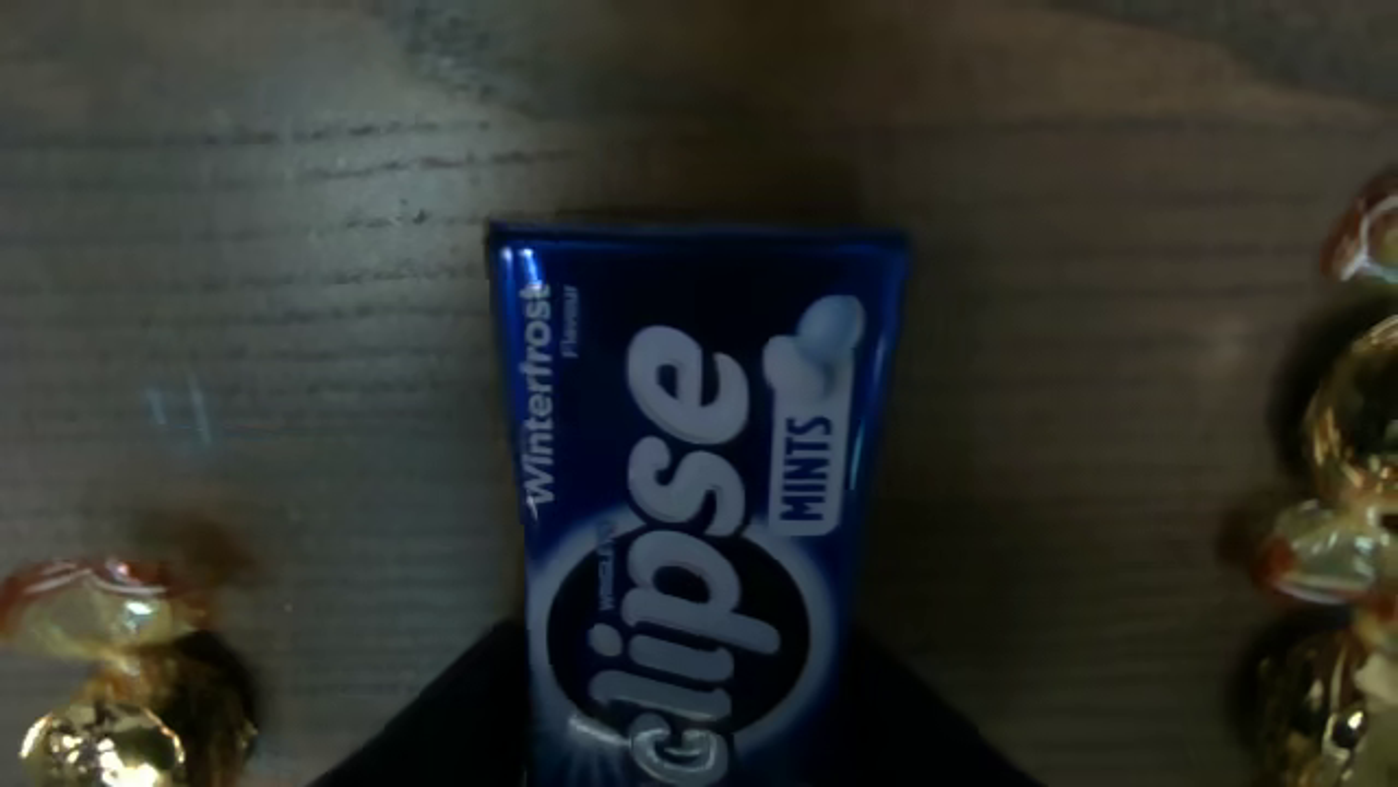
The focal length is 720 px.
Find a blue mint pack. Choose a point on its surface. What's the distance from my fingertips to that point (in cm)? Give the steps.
Where the fingertips would meet: at (697, 620), depth ≈ 9.9 cm
Blue mint pack: at (695, 342), depth ≈ 6.1 cm
Ahead = object depth − fingertip depth = 6.1 − 9.9 = -3.8 cm
Right of the fingertips ≈ 0.0 cm
Down from the fingertips ≈ -3.5 cm
Distance = √(ahead² + right² + down²) = √((-3.8)² + 0.0² + (-3.5)²) = 5.2 cm
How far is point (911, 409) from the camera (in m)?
0.090
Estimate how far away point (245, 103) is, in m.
0.079
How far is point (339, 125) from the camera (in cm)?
8.0
